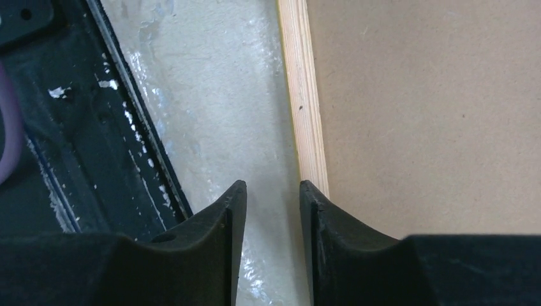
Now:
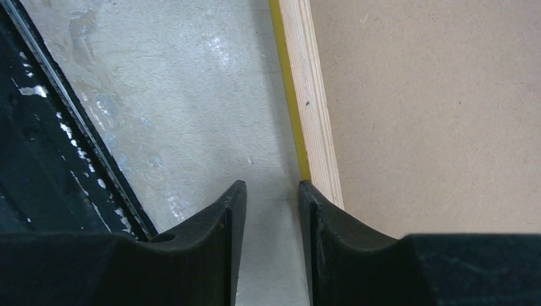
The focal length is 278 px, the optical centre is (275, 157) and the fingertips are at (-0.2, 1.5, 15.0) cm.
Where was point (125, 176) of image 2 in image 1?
[169, 159]
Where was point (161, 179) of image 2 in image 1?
[198, 164]
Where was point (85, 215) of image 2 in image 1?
[136, 187]
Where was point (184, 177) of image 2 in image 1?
[217, 164]
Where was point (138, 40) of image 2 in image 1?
[190, 45]
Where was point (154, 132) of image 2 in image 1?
[196, 124]
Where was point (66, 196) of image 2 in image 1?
[123, 170]
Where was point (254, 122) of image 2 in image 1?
[282, 121]
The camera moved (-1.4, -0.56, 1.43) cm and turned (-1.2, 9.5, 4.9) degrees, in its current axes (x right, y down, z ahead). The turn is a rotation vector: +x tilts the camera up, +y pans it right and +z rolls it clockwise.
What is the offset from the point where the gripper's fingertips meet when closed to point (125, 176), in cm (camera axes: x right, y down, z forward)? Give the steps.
Match in image 1: (169, 159)
Lens distortion: small, but the shift is too small to rely on once the turn is undone
Depth ≈ 14.5 cm
Right of the camera = (x − centre x) × depth ÷ focal length = (125 − 275) × 14.5 ÷ 278 = -7.8 cm
Down from the camera = (y − centre y) × depth ÷ focal length = (176 − 157) × 14.5 ÷ 278 = 1.0 cm
From the fingertips = (right, down, depth) − fingertips = (-7.8, 1.0, 14.5) − (-0.2, 1.5, 15.0) = (-7.6, -0.5, -0.5) cm
Between the fingers? no
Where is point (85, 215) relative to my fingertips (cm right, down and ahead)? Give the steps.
Match in image 1: (136, 187)
Lens distortion: small
With the camera's turn undone = (136, 187) rotated by (1.2, -9.5, -4.9) degrees = (76, 199)
Disparity in y = 199 − 215 = -16 px
Pixels from centre = 199 − 157 = 42 px
Depth = (focal length × move down − pixels from centre × move ahead) ÷ disparity = (278 × (-0.56) − 42 × 1.43) ÷ (-16) = (-155.68 − 60.06) ÷ (-16) = -215.74 ÷ (-16) = 13.5 cm
Right of the camera ≈ -9.4 cm
Down from the camera ≈ 2.8 cm
From the fingertips = (right, down, depth) − fingertips = (-9.4, 2.8, 13.5) − (-0.2, 1.5, 15.0) = (-9.2, 1.3, -1.5) cm
Between the fingers? no
